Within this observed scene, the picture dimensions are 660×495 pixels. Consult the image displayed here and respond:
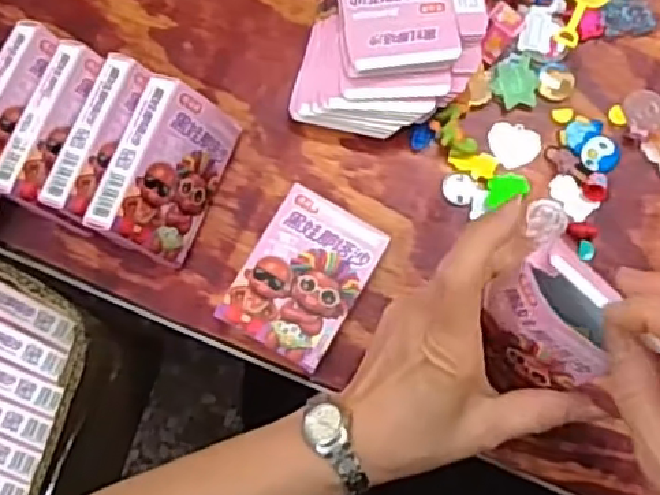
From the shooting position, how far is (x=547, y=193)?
510 millimetres

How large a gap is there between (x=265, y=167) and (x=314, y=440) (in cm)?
18.7

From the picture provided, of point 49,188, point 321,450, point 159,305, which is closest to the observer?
point 321,450

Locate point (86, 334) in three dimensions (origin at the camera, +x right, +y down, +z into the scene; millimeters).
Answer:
(-142, 51, 489)

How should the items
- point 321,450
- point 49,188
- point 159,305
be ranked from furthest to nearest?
point 159,305, point 49,188, point 321,450

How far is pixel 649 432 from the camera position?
33.8 cm

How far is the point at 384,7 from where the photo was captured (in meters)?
0.492

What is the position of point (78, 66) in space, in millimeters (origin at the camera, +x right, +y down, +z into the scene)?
(-139, -100, 461)

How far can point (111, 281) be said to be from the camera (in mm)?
495

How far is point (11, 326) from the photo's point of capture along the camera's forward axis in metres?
0.548

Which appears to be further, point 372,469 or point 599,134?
point 599,134

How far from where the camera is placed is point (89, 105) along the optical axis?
0.459 m

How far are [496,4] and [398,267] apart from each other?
177mm

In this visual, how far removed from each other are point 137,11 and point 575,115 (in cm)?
28.6

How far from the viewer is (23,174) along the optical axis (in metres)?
0.452

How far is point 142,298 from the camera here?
498mm

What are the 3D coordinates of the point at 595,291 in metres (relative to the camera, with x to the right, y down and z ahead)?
(0.113, 0.019, 0.352)

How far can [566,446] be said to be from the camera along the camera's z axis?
48.4 centimetres

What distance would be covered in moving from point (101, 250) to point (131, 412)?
5.99 inches

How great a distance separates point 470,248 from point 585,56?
0.231 meters

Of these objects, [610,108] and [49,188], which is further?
[610,108]

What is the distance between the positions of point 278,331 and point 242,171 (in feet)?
0.351

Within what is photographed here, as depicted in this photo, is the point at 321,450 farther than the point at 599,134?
No
